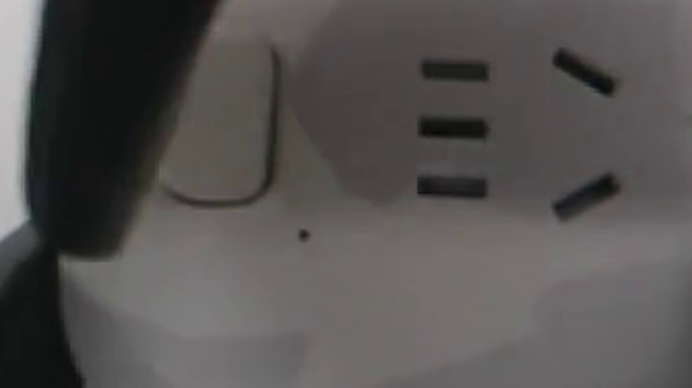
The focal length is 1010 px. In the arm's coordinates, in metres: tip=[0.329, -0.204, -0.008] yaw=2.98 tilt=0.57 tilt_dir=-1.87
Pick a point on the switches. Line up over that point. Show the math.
Switches: pixel (222, 126)
Spot straight below the gripper: (394, 322)
Gap right in the image ≈ -0.019 m
Gap up in the image ≈ 0.020 m
Image right, in the arm's axes = (cos(yaw), sin(yaw)) = (cos(2.98), sin(2.98)) = (-0.987, 0.161)
Image up, in the arm's axes = (-sin(yaw), cos(yaw)) = (-0.161, -0.987)
Move = gap right * image right + gap up * image up = -0.019 * (-0.987, 0.161) + 0.020 * (-0.161, -0.987) = (0.016, -0.023) m
Target = tip + move = (0.329, -0.204) + (0.016, -0.023) = (0.345, -0.227) m
Distance to move = sqrt(0.016^2 + (-0.023)^2) = 0.028 m
Already lined up (within 0.02 m)? 0.028 >= 0.02, so no
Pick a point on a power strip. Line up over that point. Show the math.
Power strip: pixel (550, 15)
Spot straight below the gripper: (394, 322)
Gap right in the image ≈ 0.015 m
Gap up in the image ≈ 0.033 m
Image right, in the arm's axes = (cos(yaw), sin(yaw)) = (cos(2.98), sin(2.98)) = (-0.987, 0.161)
Image up, in the arm's axes = (-sin(yaw), cos(yaw)) = (-0.161, -0.987)
Move = gap right * image right + gap up * image up = 0.015 * (-0.987, 0.161) + 0.033 * (-0.161, -0.987) = (-0.020, -0.030) m
Target = tip + move = (0.329, -0.204) + (-0.020, -0.030) = (0.309, -0.234) m
Distance to move = sqrt((-0.020)^2 + (-0.030)^2) = 0.036 m
Already lined up (within 0.02 m)? 0.036 >= 0.02, so no
